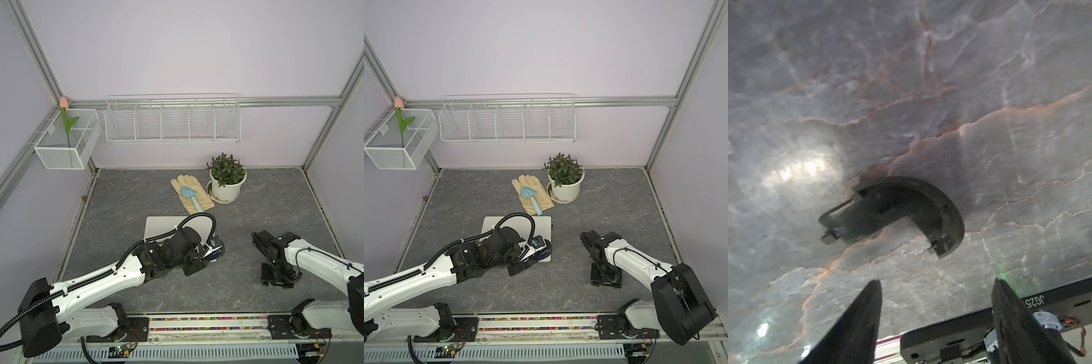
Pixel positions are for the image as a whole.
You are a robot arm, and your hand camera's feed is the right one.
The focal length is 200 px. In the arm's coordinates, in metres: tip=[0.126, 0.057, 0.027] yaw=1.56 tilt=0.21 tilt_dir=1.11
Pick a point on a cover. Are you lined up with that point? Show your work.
Cover: at (902, 208)
Spot straight below the gripper: (930, 258)
Offset right in the picture ≈ -0.012 m
Offset up in the picture ≈ 0.036 m
Picture right, in the arm's axes = (cos(yaw), sin(yaw)) = (cos(1.56), sin(1.56)) = (0.011, 1.000)
Picture up, in the arm's axes = (-sin(yaw), cos(yaw)) = (-1.000, 0.011)
Move = offset right × picture right + offset up × picture up = -0.012 × (0.011, 1.000) + 0.036 × (-1.000, 0.011) = (-0.036, -0.012) m
Goal = tip + move = (0.126, 0.057) + (-0.036, -0.012) = (0.090, 0.045) m
Distance to move = √((-0.036)² + (-0.012)²) = 0.038 m
Lined up (within 0.02 m)? 0.038 ≥ 0.02, so no
